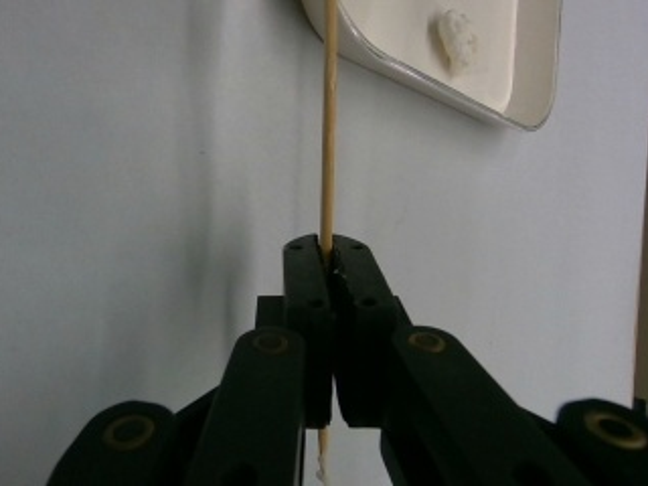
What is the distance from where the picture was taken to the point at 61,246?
9.0cm

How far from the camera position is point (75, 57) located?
3.57 inches

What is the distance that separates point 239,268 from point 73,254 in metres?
0.04

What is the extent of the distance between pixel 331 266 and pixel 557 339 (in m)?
0.23

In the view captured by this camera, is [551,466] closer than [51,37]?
Yes

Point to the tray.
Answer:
(424, 69)

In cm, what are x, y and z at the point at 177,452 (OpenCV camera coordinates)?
(-1.8, 2.5, 5.2)

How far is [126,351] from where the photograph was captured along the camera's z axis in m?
0.10

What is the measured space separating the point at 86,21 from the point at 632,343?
17.13 inches

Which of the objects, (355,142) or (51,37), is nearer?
(51,37)

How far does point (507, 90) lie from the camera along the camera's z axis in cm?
21.7

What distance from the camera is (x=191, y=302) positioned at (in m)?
0.11

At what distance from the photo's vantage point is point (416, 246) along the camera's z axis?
17.7cm

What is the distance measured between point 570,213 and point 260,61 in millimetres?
231

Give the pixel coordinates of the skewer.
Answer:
[327,122]

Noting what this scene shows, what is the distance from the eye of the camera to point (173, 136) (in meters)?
0.11

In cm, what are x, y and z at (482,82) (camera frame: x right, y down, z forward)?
(7.0, -7.2, 20.2)

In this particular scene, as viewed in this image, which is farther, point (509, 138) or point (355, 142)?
point (509, 138)

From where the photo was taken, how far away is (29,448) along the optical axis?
86mm
